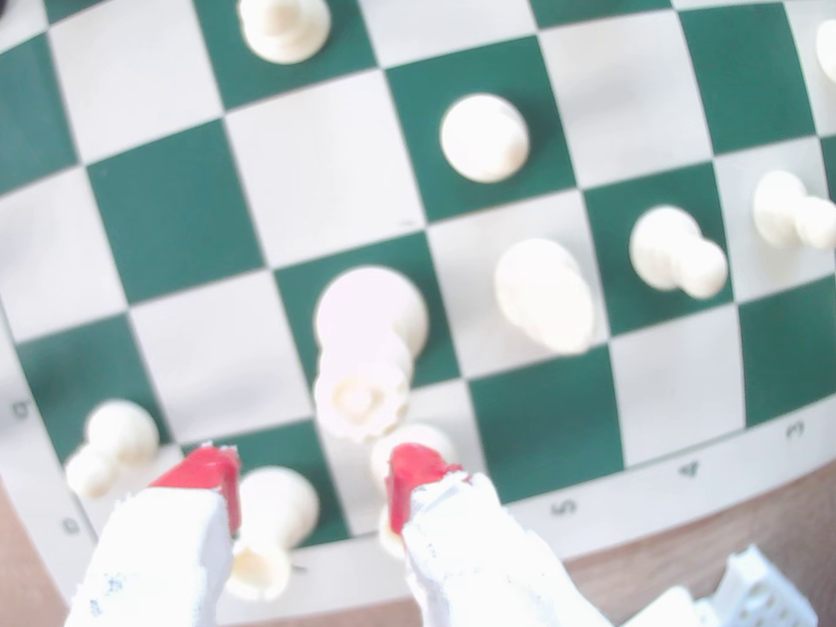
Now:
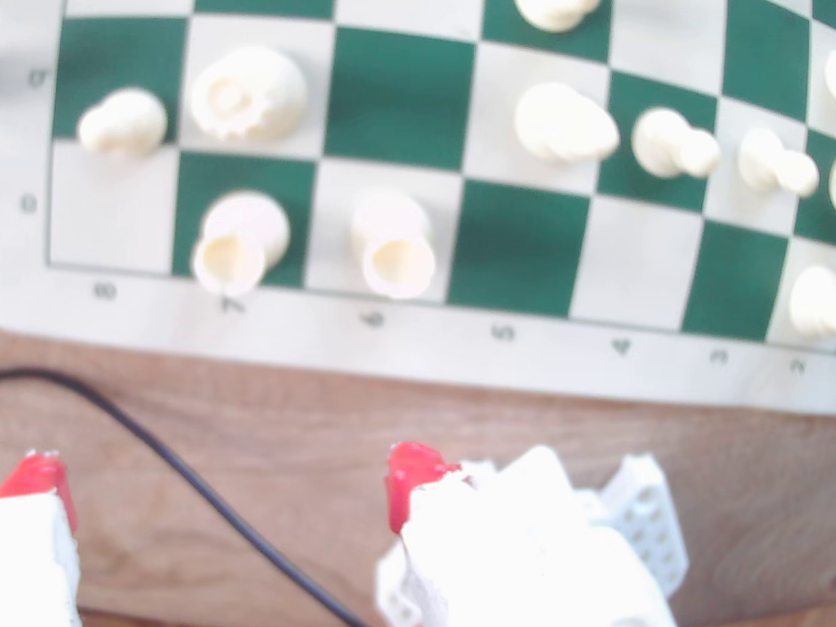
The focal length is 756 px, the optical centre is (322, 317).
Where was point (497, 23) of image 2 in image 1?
[440, 196]
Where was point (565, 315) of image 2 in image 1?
[623, 467]
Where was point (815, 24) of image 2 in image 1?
[789, 3]
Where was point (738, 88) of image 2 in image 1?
[731, 137]
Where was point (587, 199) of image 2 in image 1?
[604, 347]
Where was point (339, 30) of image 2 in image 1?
[277, 273]
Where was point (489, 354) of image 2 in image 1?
[556, 532]
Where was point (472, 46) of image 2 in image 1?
[422, 234]
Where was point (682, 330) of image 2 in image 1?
[749, 424]
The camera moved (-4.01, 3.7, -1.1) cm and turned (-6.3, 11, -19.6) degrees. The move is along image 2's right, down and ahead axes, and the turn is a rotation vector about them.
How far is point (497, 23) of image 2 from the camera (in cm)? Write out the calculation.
Match in image 1: (440, 196)
Lens distortion: too large to triangulate
Estimated depth ≈ 17.8 cm
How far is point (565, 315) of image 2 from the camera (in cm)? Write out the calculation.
Match in image 1: (623, 467)
Lens distortion: too large to triangulate
Estimated depth ≈ 20.4 cm
